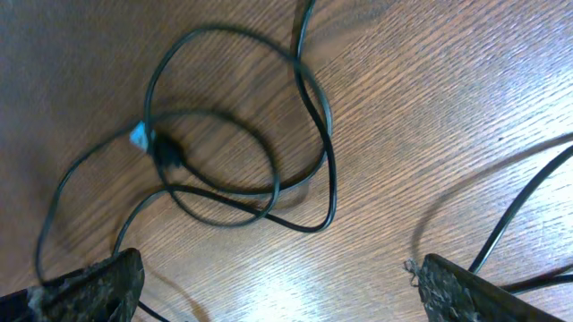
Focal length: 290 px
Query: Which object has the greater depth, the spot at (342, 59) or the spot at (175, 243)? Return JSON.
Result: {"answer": "spot at (175, 243)"}
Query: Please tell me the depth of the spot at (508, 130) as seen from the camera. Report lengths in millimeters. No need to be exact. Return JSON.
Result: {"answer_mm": 128}
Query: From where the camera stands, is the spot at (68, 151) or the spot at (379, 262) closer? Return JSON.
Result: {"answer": "spot at (379, 262)"}
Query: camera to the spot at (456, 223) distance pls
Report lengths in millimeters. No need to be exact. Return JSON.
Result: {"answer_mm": 150}
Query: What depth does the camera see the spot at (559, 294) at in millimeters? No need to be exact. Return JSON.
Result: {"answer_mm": 148}
